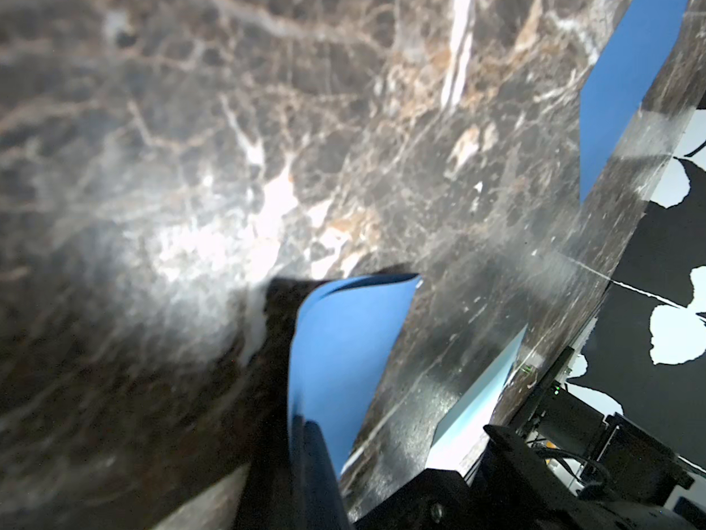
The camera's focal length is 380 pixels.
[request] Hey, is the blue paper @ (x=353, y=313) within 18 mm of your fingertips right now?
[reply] Nope
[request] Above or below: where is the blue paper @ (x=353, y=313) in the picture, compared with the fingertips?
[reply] Above
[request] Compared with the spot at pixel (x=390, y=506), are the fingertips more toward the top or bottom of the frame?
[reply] Top
